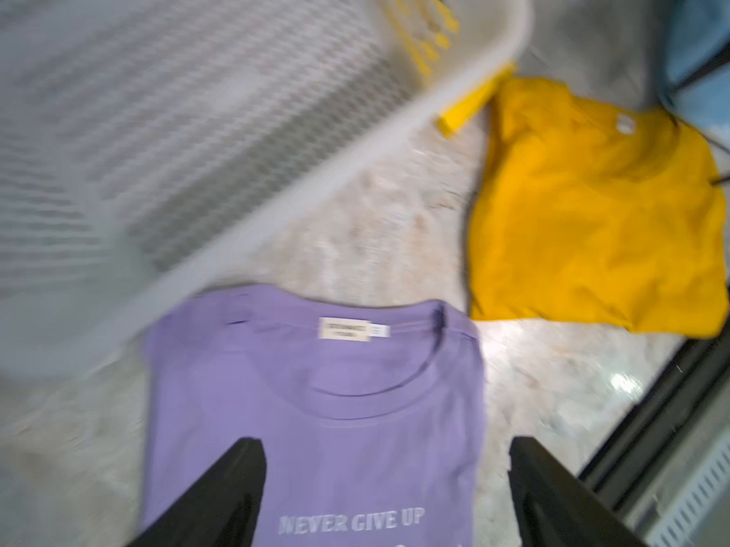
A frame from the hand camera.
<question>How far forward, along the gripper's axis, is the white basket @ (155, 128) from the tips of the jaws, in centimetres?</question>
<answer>20.7 centimetres.</answer>
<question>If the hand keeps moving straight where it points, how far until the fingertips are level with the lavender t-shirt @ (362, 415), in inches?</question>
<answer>4.9 inches.</answer>
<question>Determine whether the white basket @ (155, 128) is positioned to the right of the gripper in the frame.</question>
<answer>No.</answer>
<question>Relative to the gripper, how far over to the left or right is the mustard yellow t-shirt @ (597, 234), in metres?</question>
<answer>0.212 metres right.</answer>
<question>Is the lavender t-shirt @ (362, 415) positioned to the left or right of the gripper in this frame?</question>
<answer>Left.</answer>
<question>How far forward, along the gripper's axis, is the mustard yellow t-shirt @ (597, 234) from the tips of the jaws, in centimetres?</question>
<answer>23.0 centimetres.</answer>
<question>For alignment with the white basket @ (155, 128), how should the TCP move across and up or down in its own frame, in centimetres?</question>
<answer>18.6 centimetres left; 7.6 centimetres up.</answer>
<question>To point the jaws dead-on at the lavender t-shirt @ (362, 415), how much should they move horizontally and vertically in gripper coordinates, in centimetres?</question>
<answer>2.2 centimetres left; 13.4 centimetres down.</answer>
